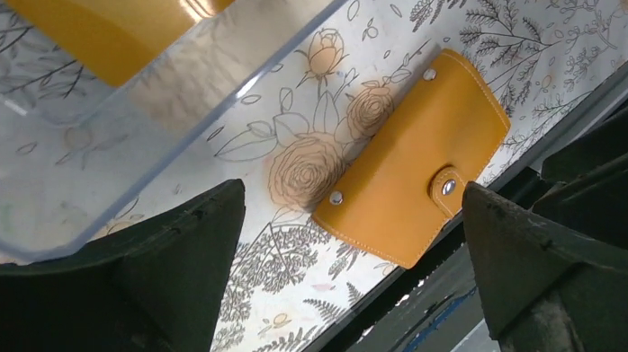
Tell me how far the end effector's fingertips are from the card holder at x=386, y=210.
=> That's about 0.050 metres.
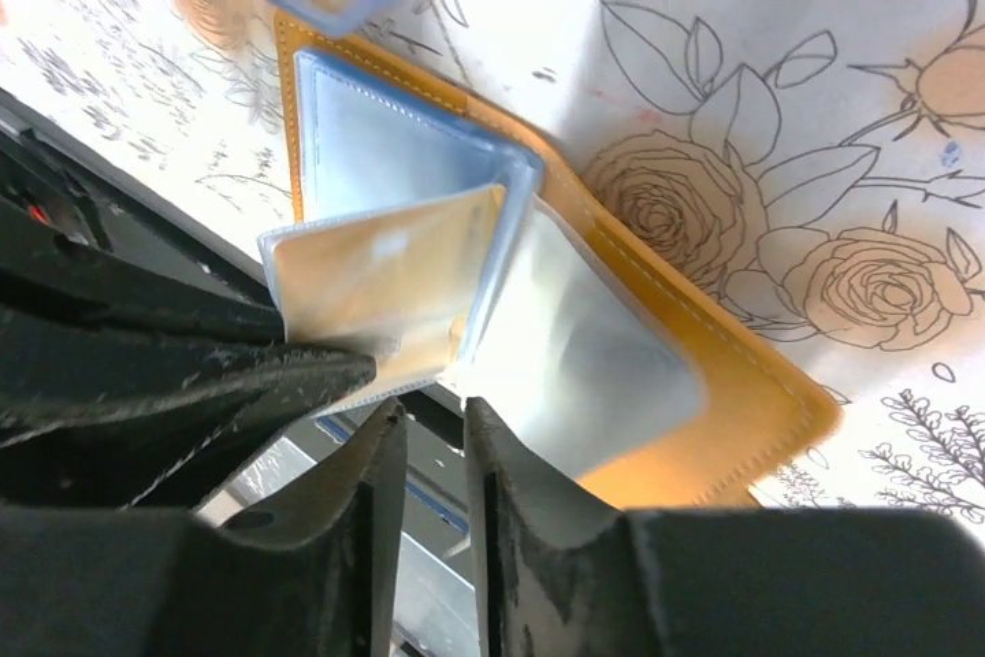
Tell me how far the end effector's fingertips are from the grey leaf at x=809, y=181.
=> That's about 0.093 metres.
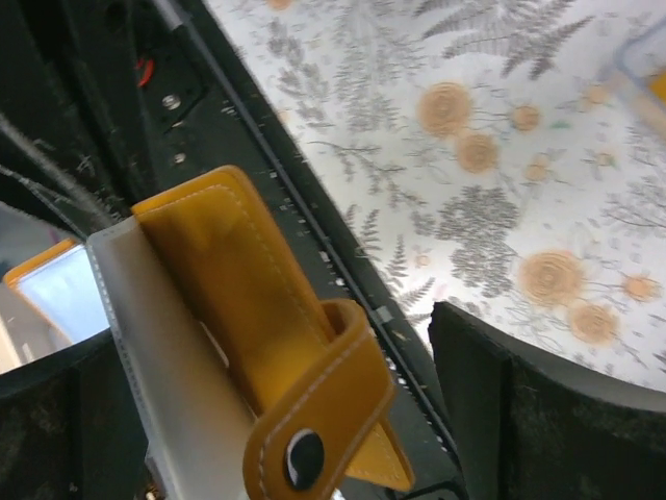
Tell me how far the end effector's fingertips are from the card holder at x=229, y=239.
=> That's about 0.050 metres.
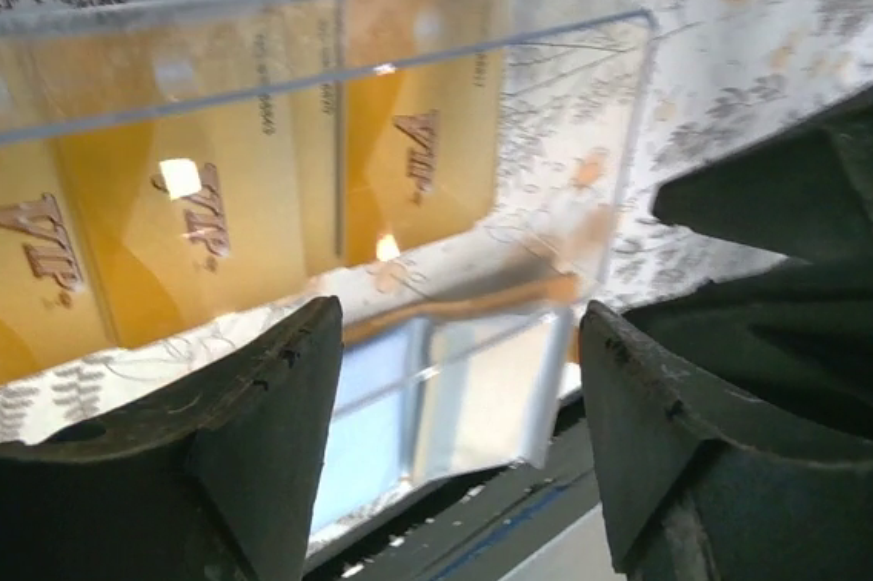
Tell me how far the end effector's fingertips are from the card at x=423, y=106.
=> That's about 0.078 metres.
